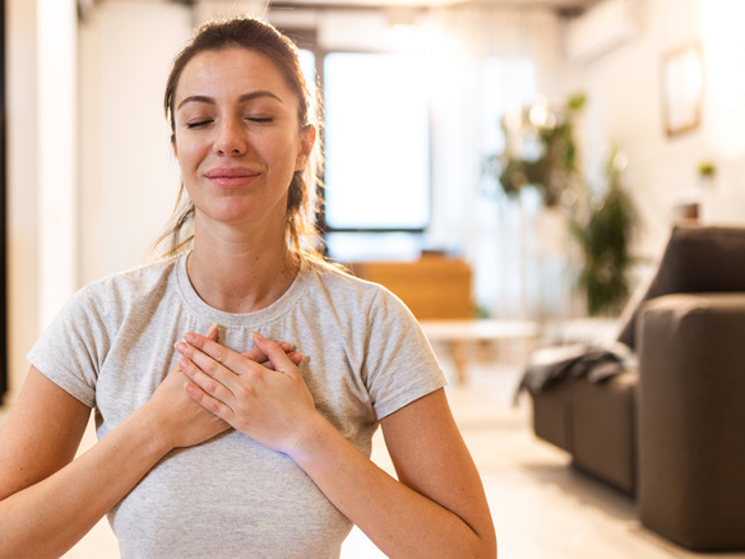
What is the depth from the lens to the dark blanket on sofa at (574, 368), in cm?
276.8
